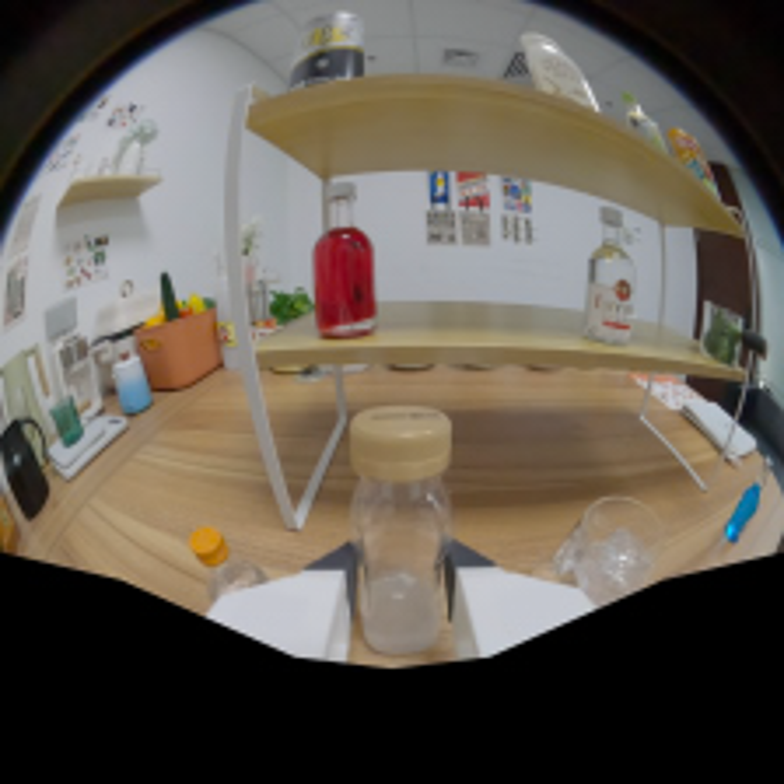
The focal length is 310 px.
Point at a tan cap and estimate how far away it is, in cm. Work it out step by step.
Position in the image: (386, 442)
Endpoints: (351, 444), (449, 444)
Apparent size = 449 - 351 = 98 px
Actual size: about 3.1 cm
Distance from the camera = focal length * actual size / apparent size = 310 * 3.1 / 98 = 9.8 cm
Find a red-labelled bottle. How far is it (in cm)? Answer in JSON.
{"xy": [344, 281], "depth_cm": 16.8}
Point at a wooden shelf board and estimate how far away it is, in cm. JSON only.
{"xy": [411, 334], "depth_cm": 18.7}
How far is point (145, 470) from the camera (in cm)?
29.4
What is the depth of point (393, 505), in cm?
9.6
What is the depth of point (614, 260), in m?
0.145
